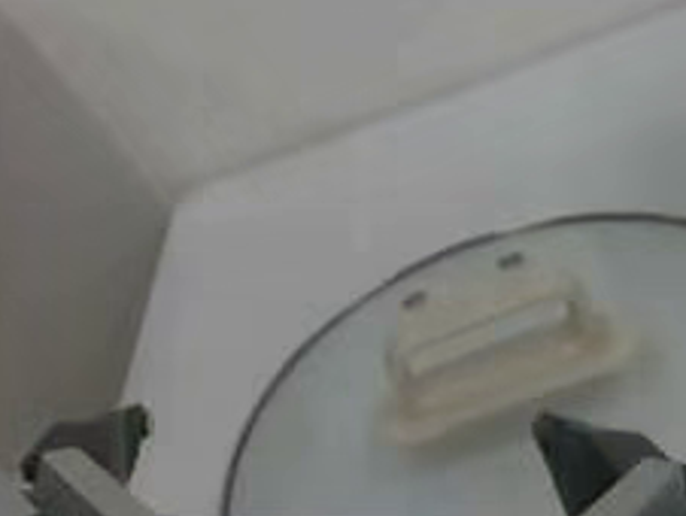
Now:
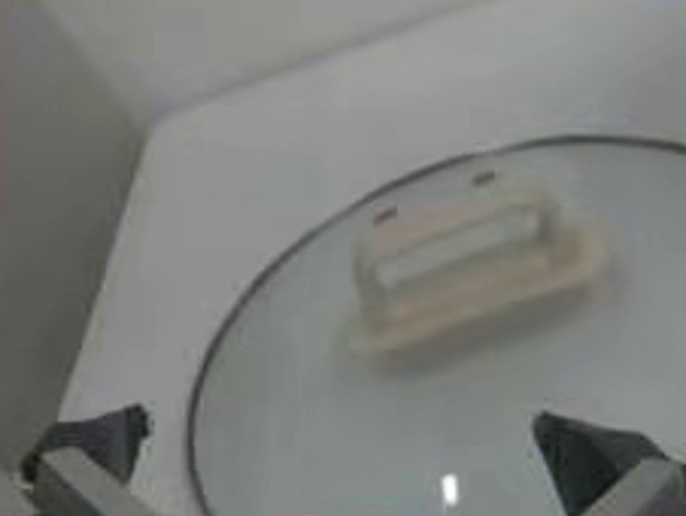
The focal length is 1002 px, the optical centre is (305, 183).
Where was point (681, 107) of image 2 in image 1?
out of view
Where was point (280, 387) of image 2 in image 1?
[314, 476]
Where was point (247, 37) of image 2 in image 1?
[268, 115]
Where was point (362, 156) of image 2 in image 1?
[386, 235]
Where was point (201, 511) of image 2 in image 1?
out of view
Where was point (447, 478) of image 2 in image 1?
out of view
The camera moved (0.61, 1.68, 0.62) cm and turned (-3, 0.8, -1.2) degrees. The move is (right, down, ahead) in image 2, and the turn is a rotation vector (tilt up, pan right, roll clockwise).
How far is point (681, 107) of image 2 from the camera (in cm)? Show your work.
In image 1: out of view, so can't triangulate
Estimated depth ≈ 51.2 cm
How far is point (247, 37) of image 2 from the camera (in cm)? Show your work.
In image 1: (268, 115)
Lens distortion: small
Corrected for the turn = (268, 115) rotated by (3, -0.8, 1.2) degrees = (256, 61)
Disparity in y = 61 − 37 = 24 px
Pixels from centre = 61 − 183 = -122 px
Depth = (focal length × move down − pixels from centre × move ahead) / disparity = (1002 × 1.68 − (-122) × 0.62) / 24 = (1683.36 − (-75.64)) / 24 = 1759 / 24 = 73.3 cm
